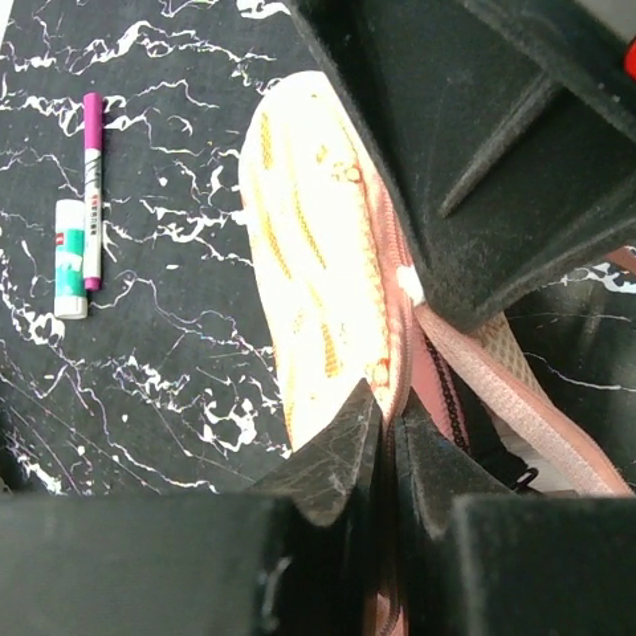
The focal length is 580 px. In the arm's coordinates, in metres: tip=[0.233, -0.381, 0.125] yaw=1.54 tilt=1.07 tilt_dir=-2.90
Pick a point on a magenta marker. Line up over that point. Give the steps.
Magenta marker: at (92, 100)
Where the gripper would land: (510, 396)
Offset right in the image ≈ -0.295 m
Offset up in the image ≈ 0.207 m
Image right, in the arm's axes = (cos(yaw), sin(yaw)) = (cos(1.54), sin(1.54)) = (0.031, 1.000)
Image up, in the arm's axes = (-sin(yaw), cos(yaw)) = (-1.000, 0.031)
Move = offset right × image right + offset up × image up = -0.295 × (0.031, 1.000) + 0.207 × (-1.000, 0.031) = (-0.216, -0.289) m
Goal = tip + move = (0.233, -0.381) + (-0.216, -0.289) = (0.017, -0.670) m
Distance to move = √((-0.216)² + (-0.289)²) = 0.361 m
Lined up before the move (within 0.02 m)? 0.361 ≥ 0.02, so no
